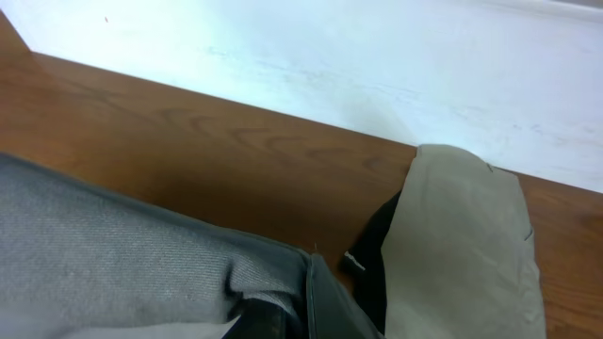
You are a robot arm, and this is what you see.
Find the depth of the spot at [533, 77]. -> 546 millimeters
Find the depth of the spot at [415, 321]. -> 491 millimeters
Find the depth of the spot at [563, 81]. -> 536 millimeters
